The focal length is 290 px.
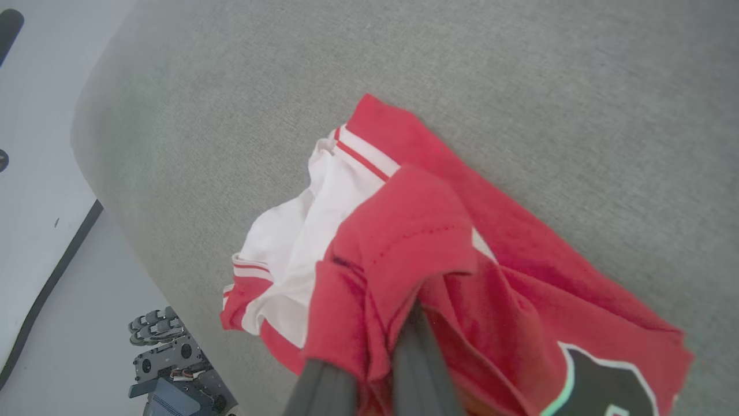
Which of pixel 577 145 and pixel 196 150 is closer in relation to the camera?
pixel 577 145

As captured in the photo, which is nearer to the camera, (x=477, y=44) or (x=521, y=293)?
(x=521, y=293)

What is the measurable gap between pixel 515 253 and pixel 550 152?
60 mm

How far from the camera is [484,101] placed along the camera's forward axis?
0.17 meters

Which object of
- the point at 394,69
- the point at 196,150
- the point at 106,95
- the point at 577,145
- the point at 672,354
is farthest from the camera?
the point at 106,95

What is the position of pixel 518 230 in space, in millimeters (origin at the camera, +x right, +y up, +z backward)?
(75, -13, -144)

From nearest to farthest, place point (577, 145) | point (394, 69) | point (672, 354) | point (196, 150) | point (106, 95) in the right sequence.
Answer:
1. point (672, 354)
2. point (577, 145)
3. point (394, 69)
4. point (196, 150)
5. point (106, 95)

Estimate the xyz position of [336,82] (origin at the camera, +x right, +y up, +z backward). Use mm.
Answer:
(-23, 91, -211)

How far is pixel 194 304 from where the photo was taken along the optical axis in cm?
23.4

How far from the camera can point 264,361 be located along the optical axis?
200 millimetres

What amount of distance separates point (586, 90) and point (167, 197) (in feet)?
1.08

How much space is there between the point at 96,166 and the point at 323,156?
314 mm

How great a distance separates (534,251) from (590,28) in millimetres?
140

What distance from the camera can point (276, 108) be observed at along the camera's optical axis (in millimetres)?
224

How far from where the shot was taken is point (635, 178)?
14.0 centimetres

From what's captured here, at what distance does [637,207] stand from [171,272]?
0.33 meters

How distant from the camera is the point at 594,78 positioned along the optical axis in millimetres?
157

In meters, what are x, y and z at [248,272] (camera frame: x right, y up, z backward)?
(-0.078, -0.043, -0.185)

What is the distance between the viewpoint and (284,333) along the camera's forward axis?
146 millimetres

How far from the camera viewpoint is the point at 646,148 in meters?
0.14

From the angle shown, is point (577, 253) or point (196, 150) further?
point (196, 150)

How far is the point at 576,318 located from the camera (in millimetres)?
123

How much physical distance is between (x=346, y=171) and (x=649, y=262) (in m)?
0.16
